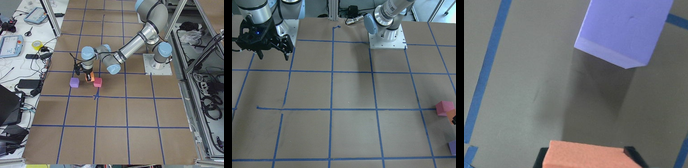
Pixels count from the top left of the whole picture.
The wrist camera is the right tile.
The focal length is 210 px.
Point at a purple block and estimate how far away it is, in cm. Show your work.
Position in the image: (623, 28)
Opposite edges: (587, 10), (658, 38)
Size in the image = √((658 − 587)² + (38 − 10)²) = 76 px
True size ≈ 6.2 cm
Depth = focal length × true size / size in the image = 210 × 6.2 / 76 = 17.1 cm
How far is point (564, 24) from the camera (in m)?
0.228
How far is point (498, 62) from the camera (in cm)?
23.0
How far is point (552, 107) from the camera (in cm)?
23.6
